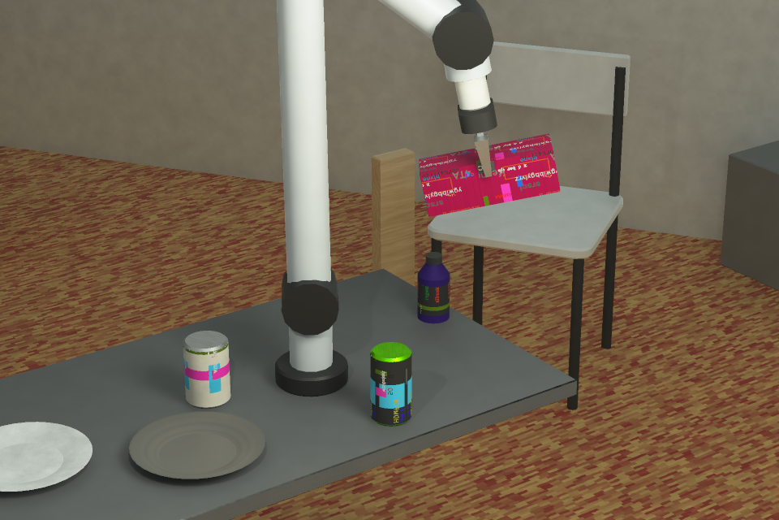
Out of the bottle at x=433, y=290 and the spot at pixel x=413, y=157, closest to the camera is the bottle at x=433, y=290.
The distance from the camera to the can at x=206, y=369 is 2.8 m.
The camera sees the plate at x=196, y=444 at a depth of 2.7 m.
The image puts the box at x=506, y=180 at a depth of 2.8 m.
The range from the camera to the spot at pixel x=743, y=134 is 5.4 m.
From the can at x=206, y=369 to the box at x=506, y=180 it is 0.6 m.
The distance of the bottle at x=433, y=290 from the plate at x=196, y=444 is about 0.6 m.
